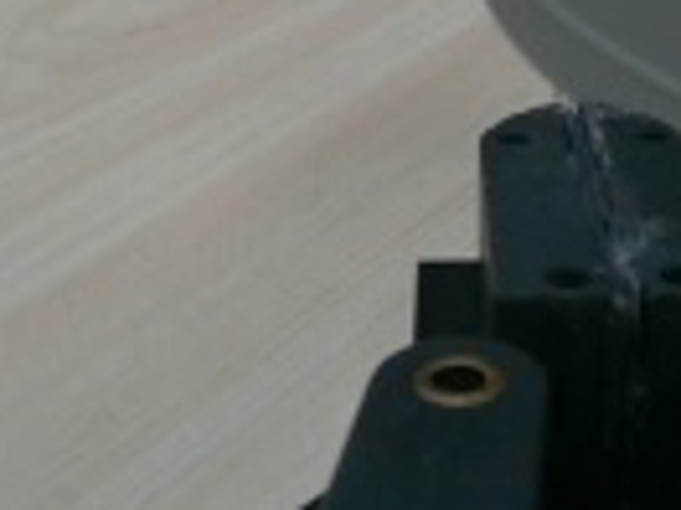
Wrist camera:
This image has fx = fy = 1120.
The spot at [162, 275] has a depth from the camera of 23.9 cm.
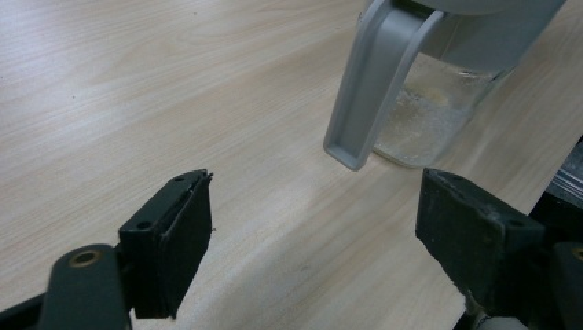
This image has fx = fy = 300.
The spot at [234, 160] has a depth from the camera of 16.7 cm.
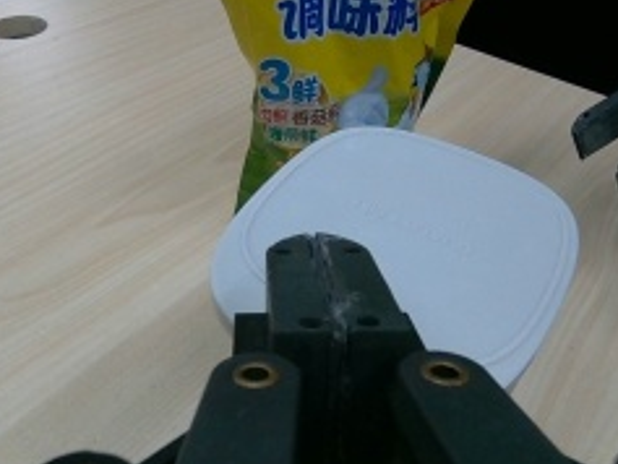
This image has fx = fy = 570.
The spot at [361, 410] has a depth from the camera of 8.1 cm.
